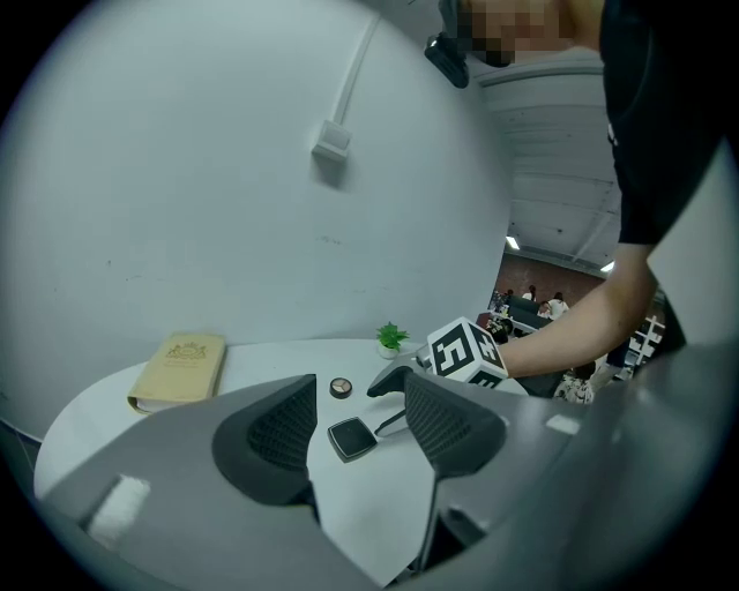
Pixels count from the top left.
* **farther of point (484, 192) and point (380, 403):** point (484, 192)
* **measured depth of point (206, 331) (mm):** 353
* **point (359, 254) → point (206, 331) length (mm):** 501
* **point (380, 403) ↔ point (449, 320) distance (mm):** 982
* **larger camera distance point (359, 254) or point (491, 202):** point (491, 202)
